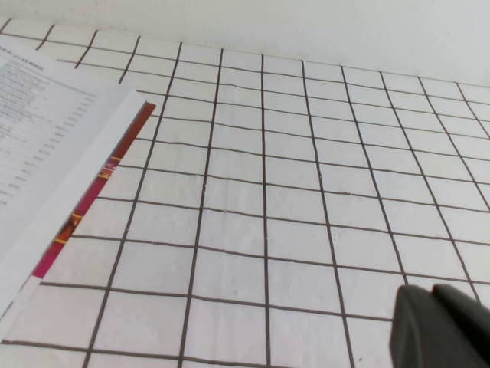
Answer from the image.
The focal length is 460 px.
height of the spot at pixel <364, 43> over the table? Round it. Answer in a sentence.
Relative to the table, the height of the spot at pixel <364, 43> is 4 centimetres.
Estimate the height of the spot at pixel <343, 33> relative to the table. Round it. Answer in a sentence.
Measured up from the table, the spot at pixel <343, 33> is at 4 centimetres.
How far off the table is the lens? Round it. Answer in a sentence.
The lens's height over the table is 24 centimetres.
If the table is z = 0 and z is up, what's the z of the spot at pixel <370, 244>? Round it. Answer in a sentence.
Measured up from the table, the spot at pixel <370, 244> is at 0 centimetres.
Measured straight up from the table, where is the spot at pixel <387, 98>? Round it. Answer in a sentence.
The spot at pixel <387, 98> is 0 centimetres above the table.
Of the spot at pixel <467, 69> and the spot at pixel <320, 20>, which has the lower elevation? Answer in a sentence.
The one that's lower is the spot at pixel <467, 69>.
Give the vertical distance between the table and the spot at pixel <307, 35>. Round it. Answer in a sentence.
Relative to the table, the height of the spot at pixel <307, 35> is 3 centimetres.
